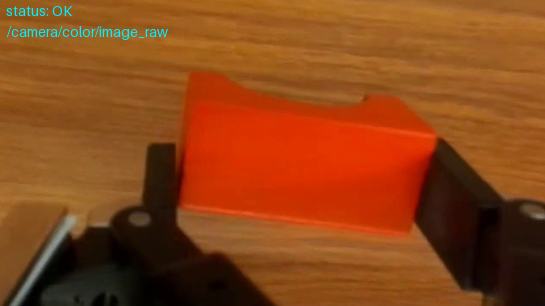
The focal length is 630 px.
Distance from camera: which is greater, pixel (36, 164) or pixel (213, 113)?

pixel (36, 164)

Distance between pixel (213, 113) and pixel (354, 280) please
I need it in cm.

14.4

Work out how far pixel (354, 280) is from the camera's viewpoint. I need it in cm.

26.9

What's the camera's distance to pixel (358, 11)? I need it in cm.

22.3

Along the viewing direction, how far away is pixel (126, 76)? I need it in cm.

22.1

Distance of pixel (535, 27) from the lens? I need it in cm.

23.4

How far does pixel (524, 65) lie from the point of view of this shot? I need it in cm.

24.0

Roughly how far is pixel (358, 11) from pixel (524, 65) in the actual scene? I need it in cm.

6.6

